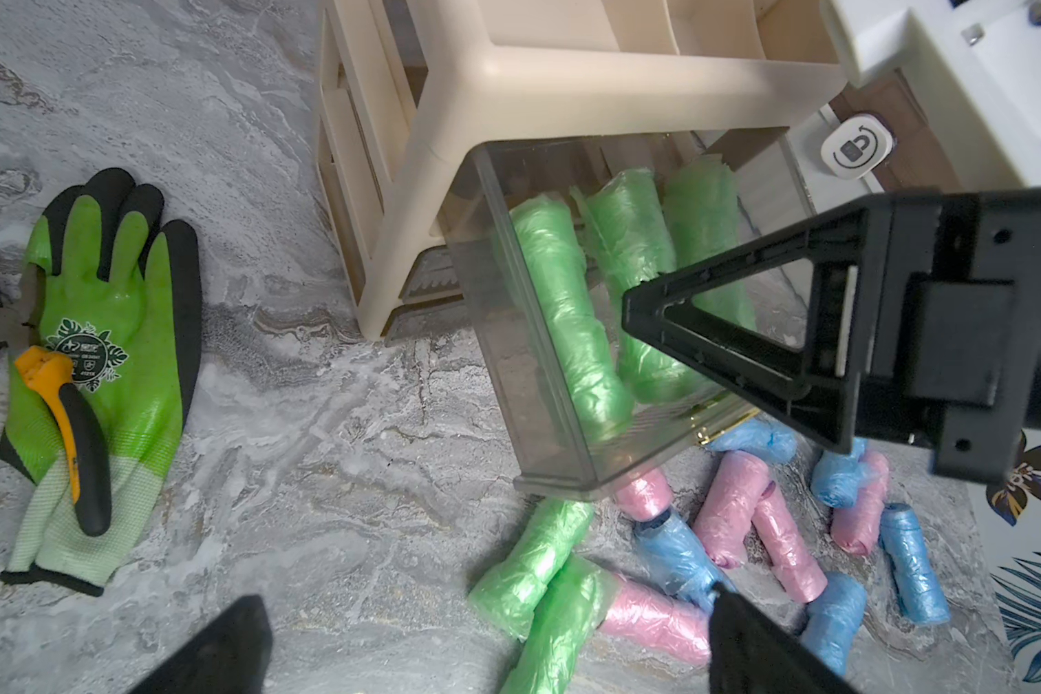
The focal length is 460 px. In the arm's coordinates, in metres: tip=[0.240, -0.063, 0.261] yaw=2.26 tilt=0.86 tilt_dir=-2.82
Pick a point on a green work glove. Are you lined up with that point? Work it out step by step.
Green work glove: at (109, 369)
Where the gripper would land, going straight down: (352, 553)
Offset right in the image: about -0.155 m
Offset up in the image: about 0.103 m
Image right, in the arm's axes = (cos(yaw), sin(yaw)) = (cos(2.26), sin(2.26)) = (-0.636, 0.772)
Image up, in the arm's axes = (-sin(yaw), cos(yaw)) = (-0.772, -0.636)
Move = offset right * image right + offset up * image up = -0.155 * (-0.636, 0.772) + 0.103 * (-0.772, -0.636) = (0.019, -0.185) m
Target = tip + move = (0.240, -0.063) + (0.019, -0.185) = (0.259, -0.248) m
Distance to move = sqrt(0.019^2 + (-0.185)^2) = 0.186 m
Lined up (within 0.02 m)? 0.186 >= 0.02, so no
